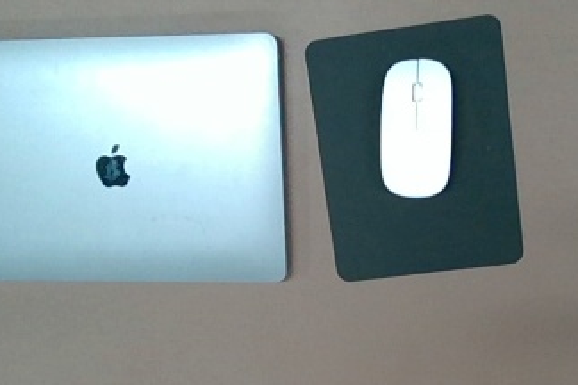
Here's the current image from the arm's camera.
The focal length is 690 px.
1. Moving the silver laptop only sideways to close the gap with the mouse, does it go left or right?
Right
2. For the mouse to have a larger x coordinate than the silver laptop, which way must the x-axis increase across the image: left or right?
Right
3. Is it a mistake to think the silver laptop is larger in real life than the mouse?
No
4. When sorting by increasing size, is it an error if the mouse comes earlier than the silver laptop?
No
